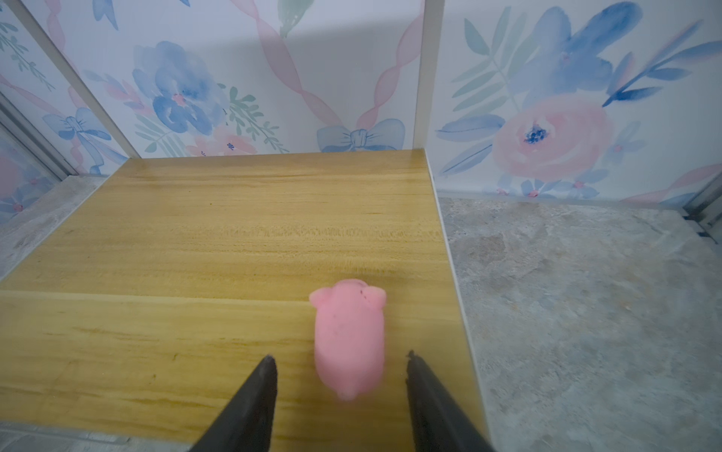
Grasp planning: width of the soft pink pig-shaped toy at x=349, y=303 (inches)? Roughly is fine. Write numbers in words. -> one inch
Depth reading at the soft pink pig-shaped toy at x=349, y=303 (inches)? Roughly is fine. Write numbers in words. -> four inches
